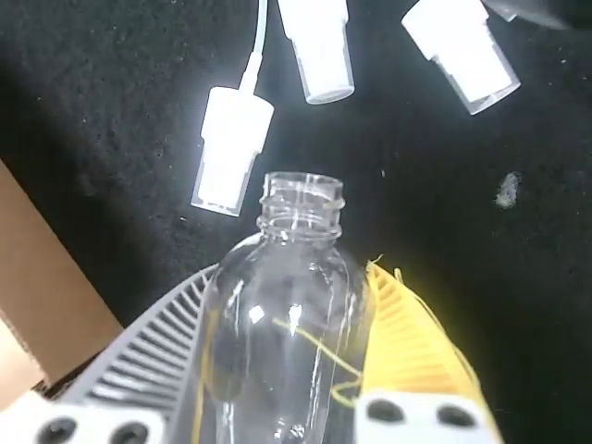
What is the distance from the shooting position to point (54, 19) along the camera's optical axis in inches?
7.17

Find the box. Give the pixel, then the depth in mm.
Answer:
(42, 296), 147 mm

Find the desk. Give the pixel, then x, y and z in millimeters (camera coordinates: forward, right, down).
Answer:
(112, 103), at (178, -73, -48)

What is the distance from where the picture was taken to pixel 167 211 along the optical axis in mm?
174

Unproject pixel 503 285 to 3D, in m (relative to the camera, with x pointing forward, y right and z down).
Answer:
(0.158, 0.082, 0.026)

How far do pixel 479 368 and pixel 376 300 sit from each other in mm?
77

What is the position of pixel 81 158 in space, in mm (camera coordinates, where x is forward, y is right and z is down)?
(179, -86, -25)

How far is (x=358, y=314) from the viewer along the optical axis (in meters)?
0.102

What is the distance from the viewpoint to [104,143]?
0.584ft

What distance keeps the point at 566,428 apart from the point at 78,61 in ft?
0.798

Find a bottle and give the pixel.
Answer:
(288, 315)

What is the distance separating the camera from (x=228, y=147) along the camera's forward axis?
0.499 ft

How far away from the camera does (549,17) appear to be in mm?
156

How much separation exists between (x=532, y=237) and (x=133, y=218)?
15.7 cm

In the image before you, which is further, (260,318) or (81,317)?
(81,317)

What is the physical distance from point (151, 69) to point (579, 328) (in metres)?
0.195

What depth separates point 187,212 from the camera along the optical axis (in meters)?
0.173

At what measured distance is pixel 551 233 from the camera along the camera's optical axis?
15.6 centimetres

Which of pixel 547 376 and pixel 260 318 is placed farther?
pixel 547 376
